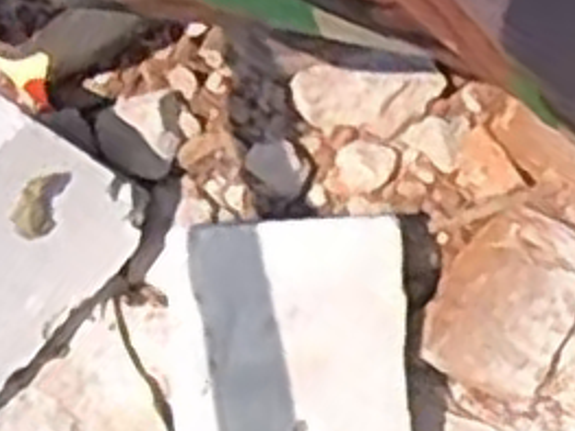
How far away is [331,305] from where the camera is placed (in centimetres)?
67.9

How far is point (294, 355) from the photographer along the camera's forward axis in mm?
669

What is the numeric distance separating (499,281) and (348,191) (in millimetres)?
101

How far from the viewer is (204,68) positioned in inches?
31.34

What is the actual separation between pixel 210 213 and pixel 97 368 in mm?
113

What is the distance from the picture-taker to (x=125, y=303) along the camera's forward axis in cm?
74.7

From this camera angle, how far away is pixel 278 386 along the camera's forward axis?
2.226 ft

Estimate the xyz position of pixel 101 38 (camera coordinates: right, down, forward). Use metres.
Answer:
(-0.109, -0.103, 0.762)

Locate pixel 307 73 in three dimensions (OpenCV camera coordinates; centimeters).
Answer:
(1.1, -8.2, 75.5)

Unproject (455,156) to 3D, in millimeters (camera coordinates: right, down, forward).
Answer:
(95, -34, 757)

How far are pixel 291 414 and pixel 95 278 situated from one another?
0.13 metres

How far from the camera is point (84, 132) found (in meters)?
0.78

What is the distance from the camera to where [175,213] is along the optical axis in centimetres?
76.4

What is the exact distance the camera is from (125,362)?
740 millimetres

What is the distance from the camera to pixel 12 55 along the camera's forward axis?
2.514 feet

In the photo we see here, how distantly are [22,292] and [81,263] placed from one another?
0.120 ft
